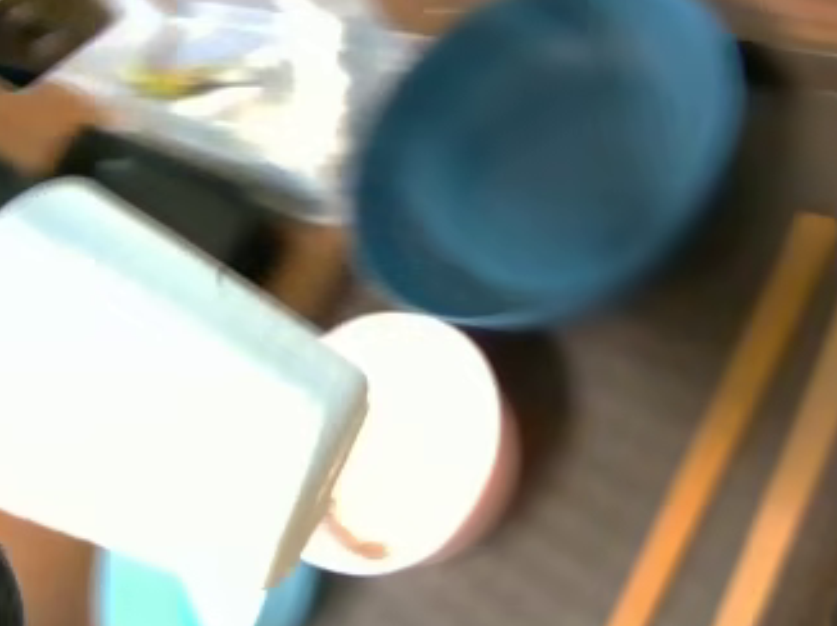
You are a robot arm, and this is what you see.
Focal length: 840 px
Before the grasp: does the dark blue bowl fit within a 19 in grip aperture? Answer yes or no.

Yes

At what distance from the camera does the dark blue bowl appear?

Estimated at 17.7 in.

